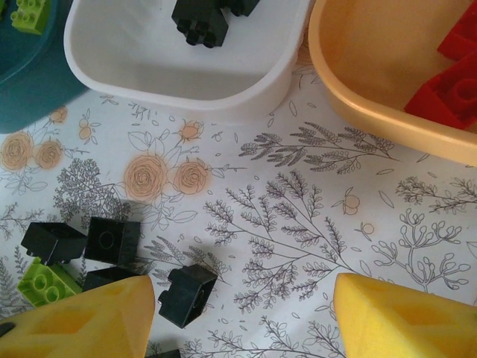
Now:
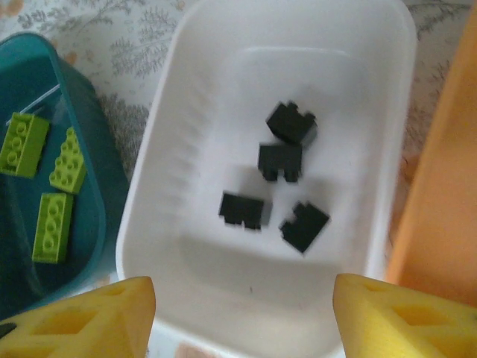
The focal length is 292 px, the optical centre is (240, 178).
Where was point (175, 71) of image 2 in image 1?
out of view
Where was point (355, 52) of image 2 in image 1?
out of view
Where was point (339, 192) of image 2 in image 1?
[290, 13]
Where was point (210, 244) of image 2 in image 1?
[165, 69]
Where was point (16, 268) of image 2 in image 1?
out of view
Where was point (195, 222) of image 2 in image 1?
[153, 51]
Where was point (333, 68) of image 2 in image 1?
out of view
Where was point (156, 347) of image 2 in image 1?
[105, 168]
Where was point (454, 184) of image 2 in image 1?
out of view
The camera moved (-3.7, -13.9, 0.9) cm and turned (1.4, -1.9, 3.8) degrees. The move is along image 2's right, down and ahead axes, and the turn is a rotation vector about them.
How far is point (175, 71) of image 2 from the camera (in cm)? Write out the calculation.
In image 1: out of view, so can't triangulate
Depth ≈ 22.0 cm
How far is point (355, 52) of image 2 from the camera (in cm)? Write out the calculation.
In image 1: out of view, so can't triangulate
Depth ≈ 22.4 cm
